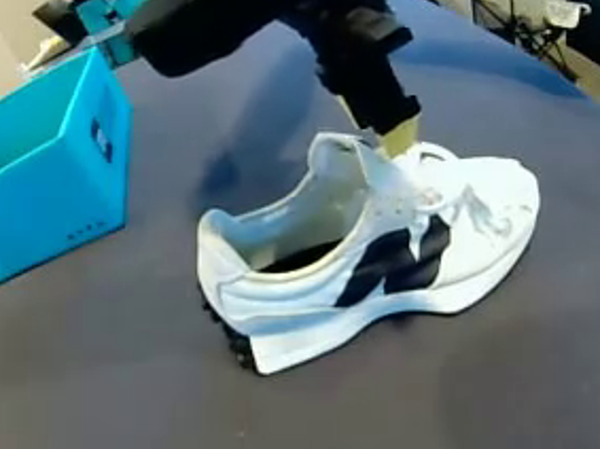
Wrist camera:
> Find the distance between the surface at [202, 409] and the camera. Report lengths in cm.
31.2
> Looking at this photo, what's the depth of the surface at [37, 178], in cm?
42.5
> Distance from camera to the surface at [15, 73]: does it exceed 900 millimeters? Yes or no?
yes
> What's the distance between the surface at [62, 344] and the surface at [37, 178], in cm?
18.3
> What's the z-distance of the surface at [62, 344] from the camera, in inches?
15.4
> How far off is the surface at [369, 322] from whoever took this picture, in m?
0.339
